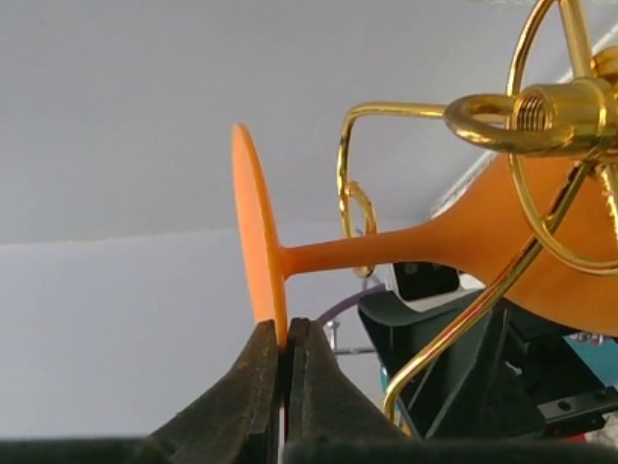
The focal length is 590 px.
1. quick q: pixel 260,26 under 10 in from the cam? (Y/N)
N.
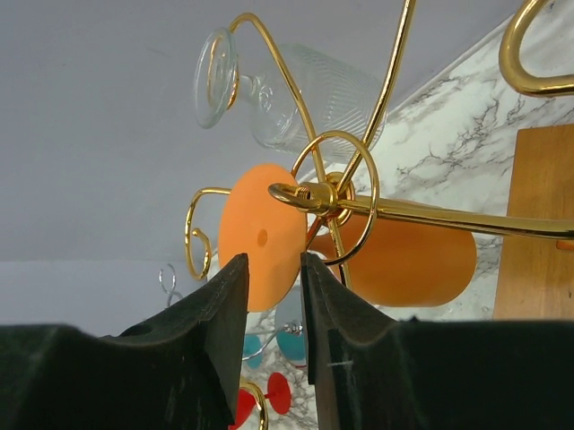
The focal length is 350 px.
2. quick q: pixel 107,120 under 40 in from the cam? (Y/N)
Y.
